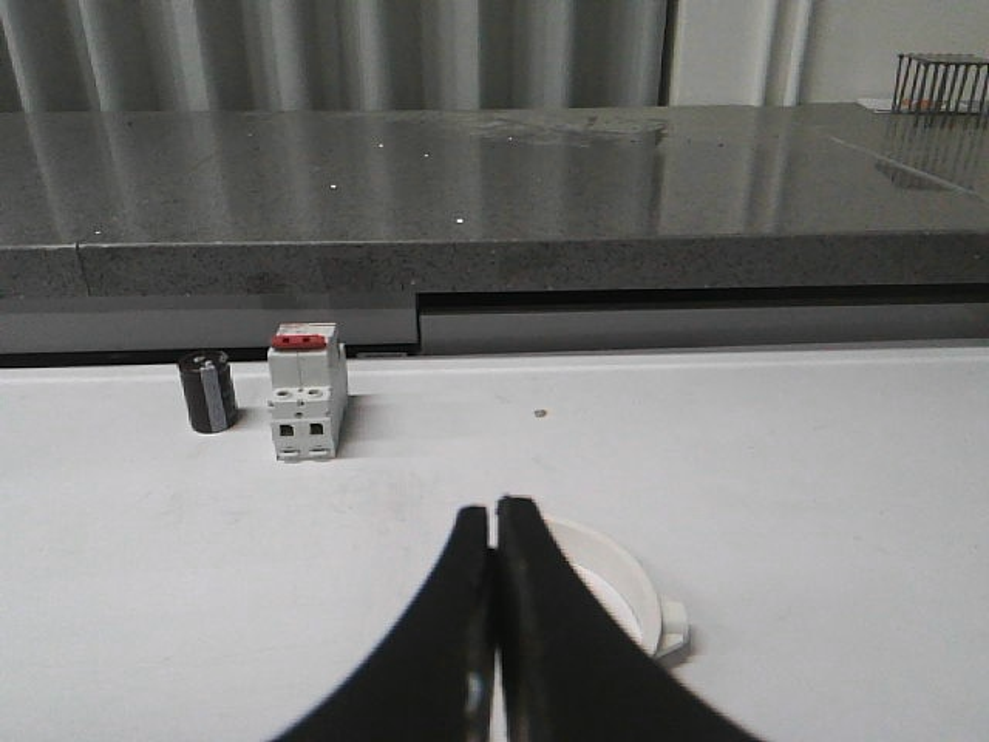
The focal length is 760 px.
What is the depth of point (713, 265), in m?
0.556
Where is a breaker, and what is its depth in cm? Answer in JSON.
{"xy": [305, 391], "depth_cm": 45.3}
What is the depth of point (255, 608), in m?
0.357
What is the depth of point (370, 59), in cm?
103.5
